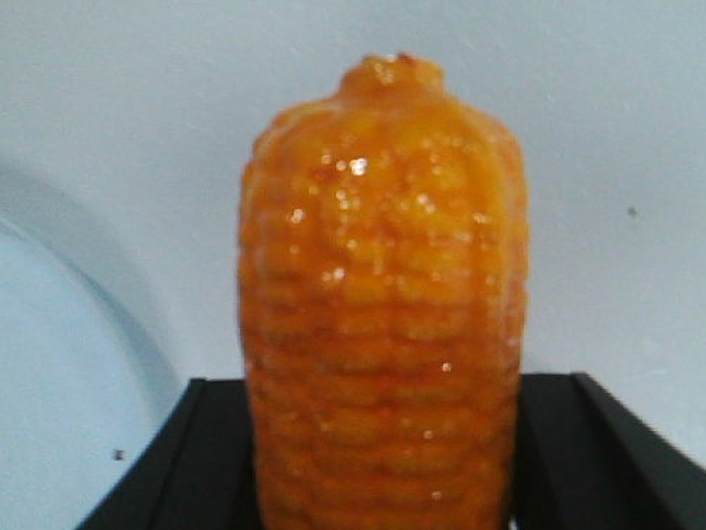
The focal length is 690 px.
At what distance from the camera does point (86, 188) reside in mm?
232

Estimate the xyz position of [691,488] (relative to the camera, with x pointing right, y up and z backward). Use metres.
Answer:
(0.039, -0.025, -0.079)

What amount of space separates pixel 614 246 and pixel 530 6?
0.244 feet

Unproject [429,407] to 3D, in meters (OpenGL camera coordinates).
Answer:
(0.010, -0.018, -0.086)

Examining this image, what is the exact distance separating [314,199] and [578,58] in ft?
0.471

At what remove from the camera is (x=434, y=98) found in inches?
3.59

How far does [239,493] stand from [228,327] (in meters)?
0.140

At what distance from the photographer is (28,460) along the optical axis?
0.242 m

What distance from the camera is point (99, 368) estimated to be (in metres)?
0.234

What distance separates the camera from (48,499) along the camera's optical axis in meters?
0.241

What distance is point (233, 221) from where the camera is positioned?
0.730 ft

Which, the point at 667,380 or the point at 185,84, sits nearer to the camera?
the point at 667,380

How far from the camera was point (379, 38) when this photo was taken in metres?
0.210

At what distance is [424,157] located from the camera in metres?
0.085

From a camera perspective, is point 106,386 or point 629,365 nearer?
point 629,365

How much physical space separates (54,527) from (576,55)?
0.225 metres

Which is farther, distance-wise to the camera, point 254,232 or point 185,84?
point 185,84

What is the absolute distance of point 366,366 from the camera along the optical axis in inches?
3.33

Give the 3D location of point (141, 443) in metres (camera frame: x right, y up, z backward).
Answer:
(-0.069, -0.058, -0.233)

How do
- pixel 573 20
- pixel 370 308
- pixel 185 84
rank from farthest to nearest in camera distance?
pixel 185 84 → pixel 573 20 → pixel 370 308

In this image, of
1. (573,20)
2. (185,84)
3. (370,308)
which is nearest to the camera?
(370,308)

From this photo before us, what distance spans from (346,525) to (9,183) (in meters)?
0.197
